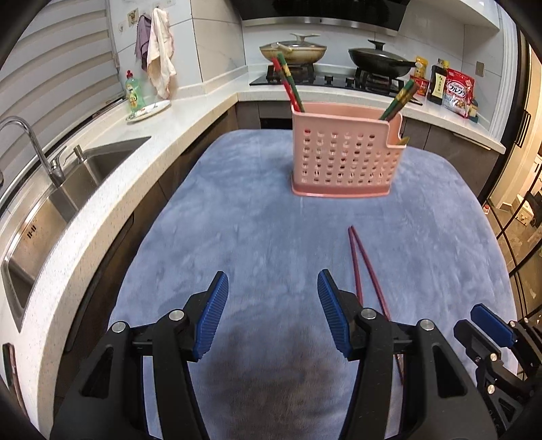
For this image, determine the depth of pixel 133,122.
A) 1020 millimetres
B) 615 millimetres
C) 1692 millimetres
B
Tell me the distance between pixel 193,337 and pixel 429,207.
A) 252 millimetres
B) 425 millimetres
B
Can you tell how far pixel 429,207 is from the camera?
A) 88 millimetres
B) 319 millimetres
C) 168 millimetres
B
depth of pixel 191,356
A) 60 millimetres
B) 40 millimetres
A
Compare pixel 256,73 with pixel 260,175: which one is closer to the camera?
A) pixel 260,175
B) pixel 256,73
A
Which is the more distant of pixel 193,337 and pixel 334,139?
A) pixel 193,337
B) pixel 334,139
B
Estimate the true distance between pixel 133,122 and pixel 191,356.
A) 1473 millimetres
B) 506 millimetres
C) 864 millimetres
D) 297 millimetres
C
